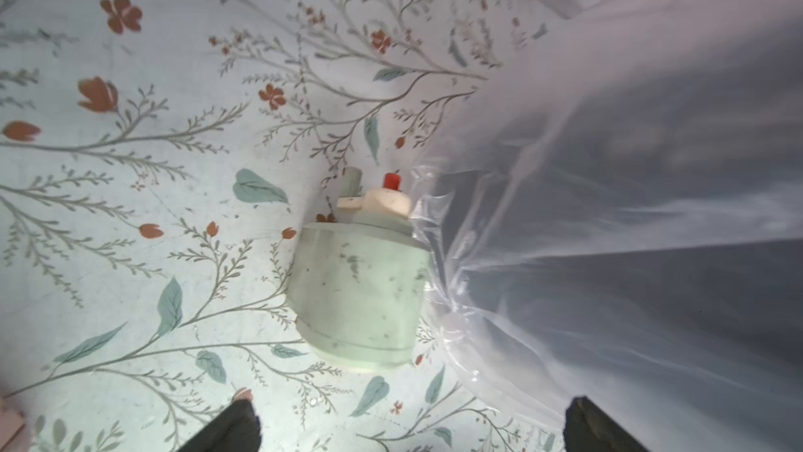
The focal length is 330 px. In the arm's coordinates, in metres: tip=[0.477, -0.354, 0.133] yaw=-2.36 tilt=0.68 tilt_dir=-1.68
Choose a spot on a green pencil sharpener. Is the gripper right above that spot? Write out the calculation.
Green pencil sharpener: at (359, 290)
Going straight down, the gripper lands at: (355, 349)
Error right in the image ~ 0.005 m
Error up in the image ~ 0.022 m
Image right, in the arm's axes = (cos(yaw), sin(yaw)) = (cos(-2.36), sin(-2.36)) = (-0.710, -0.704)
Image up, in the arm's axes = (-sin(yaw), cos(yaw)) = (0.704, -0.710)
Move = error right * image right + error up * image up = 0.005 * (-0.710, -0.704) + 0.022 * (0.704, -0.710) = (0.012, -0.019) m
Goal = tip + move = (0.477, -0.354) + (0.012, -0.019) = (0.489, -0.373) m
Length of the move = sqrt(0.012**2 + (-0.019)**2) = 0.022 m
Lined up (within 0.02 m)? 0.022 >= 0.02, so no
